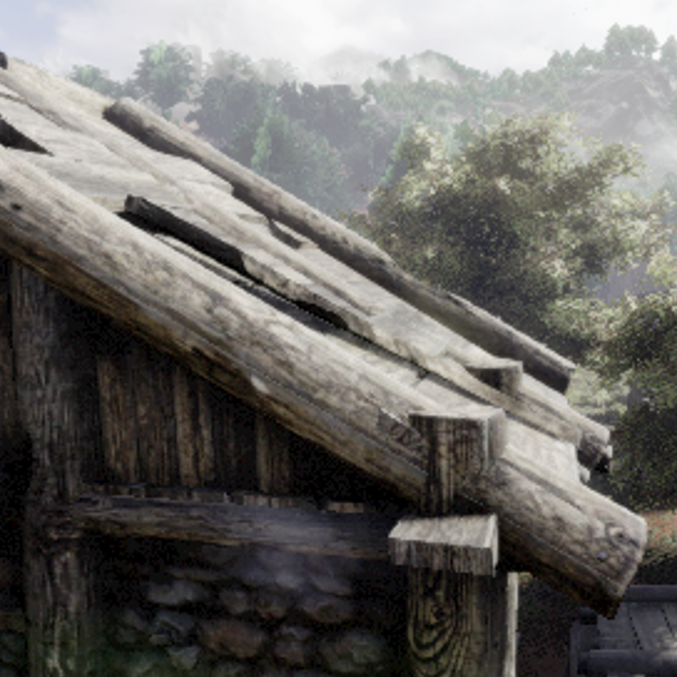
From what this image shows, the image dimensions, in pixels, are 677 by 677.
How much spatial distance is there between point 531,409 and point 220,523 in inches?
102

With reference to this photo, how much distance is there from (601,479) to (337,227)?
15439 mm

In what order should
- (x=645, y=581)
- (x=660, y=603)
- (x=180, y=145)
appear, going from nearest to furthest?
(x=180, y=145) → (x=660, y=603) → (x=645, y=581)

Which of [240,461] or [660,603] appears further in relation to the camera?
[660,603]

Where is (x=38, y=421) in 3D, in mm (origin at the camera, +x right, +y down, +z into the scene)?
(-1728, 508, 4657)

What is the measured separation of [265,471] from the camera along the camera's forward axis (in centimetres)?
449

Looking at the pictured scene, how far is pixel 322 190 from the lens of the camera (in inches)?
2537

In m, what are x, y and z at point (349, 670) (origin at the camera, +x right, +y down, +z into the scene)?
(0.07, 1.91, 4.36)

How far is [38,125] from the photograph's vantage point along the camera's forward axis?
6588mm

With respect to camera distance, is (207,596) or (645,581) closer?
(207,596)

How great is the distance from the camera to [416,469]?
407 centimetres

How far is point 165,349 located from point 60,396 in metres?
0.74

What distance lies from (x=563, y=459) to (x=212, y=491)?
2441mm

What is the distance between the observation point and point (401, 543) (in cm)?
359

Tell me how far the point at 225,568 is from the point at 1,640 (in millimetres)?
1653

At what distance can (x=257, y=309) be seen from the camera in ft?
14.7

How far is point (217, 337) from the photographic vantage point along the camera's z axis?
4.35 meters

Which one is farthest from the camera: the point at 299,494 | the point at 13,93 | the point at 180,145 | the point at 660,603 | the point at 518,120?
the point at 518,120

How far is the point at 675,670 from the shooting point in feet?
27.3

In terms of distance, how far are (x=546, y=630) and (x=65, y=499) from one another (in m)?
12.8

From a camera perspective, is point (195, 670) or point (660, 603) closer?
point (195, 670)

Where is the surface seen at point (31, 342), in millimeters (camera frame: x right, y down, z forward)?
(-1750, 49, 4663)

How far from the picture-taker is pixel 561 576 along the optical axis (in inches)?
154
